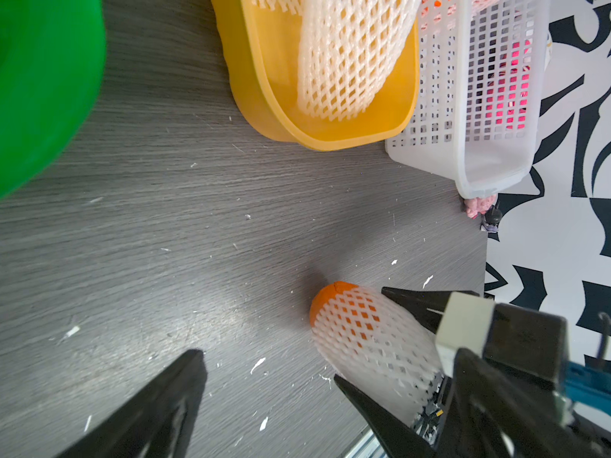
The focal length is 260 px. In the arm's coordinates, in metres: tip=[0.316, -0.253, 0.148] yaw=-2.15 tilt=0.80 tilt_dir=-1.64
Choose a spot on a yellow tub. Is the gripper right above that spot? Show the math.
Yellow tub: at (250, 21)
Spot straight below the gripper: (207, 278)
Offset right in the picture: about 0.005 m
Offset up in the picture: about 0.138 m
Picture right, in the arm's axes = (cos(yaw), sin(yaw)) = (cos(-2.15), sin(-2.15)) = (-0.547, -0.837)
Picture up, in the arm's axes = (-sin(yaw), cos(yaw)) = (0.837, -0.547)
Move = offset right * picture right + offset up * picture up = 0.005 * (-0.547, -0.837) + 0.138 * (0.837, -0.547) = (0.113, -0.080) m
Goal = tip + move = (0.316, -0.253) + (0.113, -0.080) = (0.429, -0.333) m
Length of the move = sqrt(0.113^2 + (-0.080)^2) = 0.138 m
Lined up (within 0.02 m)? 0.138 >= 0.02, so no
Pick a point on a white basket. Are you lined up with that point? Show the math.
White basket: at (456, 112)
Spot straight below the gripper: (207, 278)
Offset right in the picture: about 0.166 m
Offset up in the picture: about 0.119 m
Picture right, in the arm's axes = (cos(yaw), sin(yaw)) = (cos(-2.15), sin(-2.15)) = (-0.547, -0.837)
Picture up, in the arm's axes = (-sin(yaw), cos(yaw)) = (0.837, -0.547)
Move = offset right * picture right + offset up * picture up = 0.166 * (-0.547, -0.837) + 0.119 * (0.837, -0.547) = (0.009, -0.204) m
Goal = tip + move = (0.316, -0.253) + (0.009, -0.204) = (0.325, -0.457) m
Length of the move = sqrt(0.009^2 + (-0.204)^2) = 0.204 m
Lined up (within 0.02 m)? 0.204 >= 0.02, so no
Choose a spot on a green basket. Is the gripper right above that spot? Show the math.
Green basket: at (26, 48)
Spot straight below the gripper: (207, 278)
Offset right in the picture: about -0.069 m
Offset up in the picture: about 0.094 m
Picture right, in the arm's axes = (cos(yaw), sin(yaw)) = (cos(-2.15), sin(-2.15)) = (-0.547, -0.837)
Picture up, in the arm's axes = (-sin(yaw), cos(yaw)) = (0.837, -0.547)
Move = offset right * picture right + offset up * picture up = -0.069 * (-0.547, -0.837) + 0.094 * (0.837, -0.547) = (0.116, 0.006) m
Goal = tip + move = (0.316, -0.253) + (0.116, 0.006) = (0.432, -0.247) m
Length of the move = sqrt(0.116^2 + 0.006^2) = 0.116 m
Lined up (within 0.02 m)? 0.116 >= 0.02, so no
